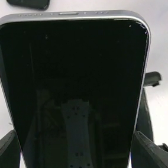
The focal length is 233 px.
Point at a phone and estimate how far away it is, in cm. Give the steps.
Pixel: (73, 94)
Edges: (8, 107), (138, 104)
Span in pixels = √((138 - 8)² + (107 - 104)²) = 130 px
Real span ≈ 6.8 cm
Distance = focal length · real span / span in pixels = 233 · 6.8 / 130 = 12.2 cm
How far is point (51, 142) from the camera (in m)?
0.139
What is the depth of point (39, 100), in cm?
11.9
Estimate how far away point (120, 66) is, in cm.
10.6
